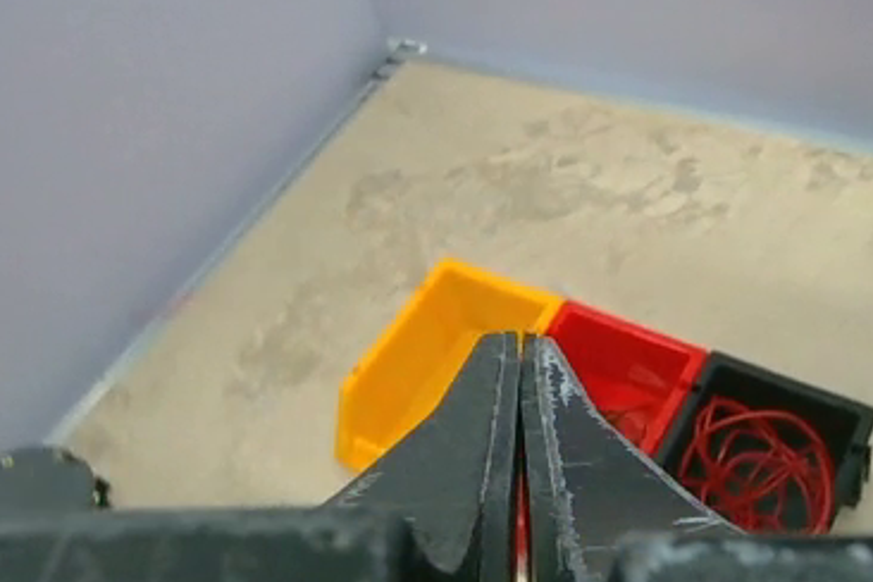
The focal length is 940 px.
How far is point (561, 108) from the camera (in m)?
0.994
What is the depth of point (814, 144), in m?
0.882
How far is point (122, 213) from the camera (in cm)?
91.1
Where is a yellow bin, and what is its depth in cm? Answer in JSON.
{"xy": [459, 301], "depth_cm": 79.1}
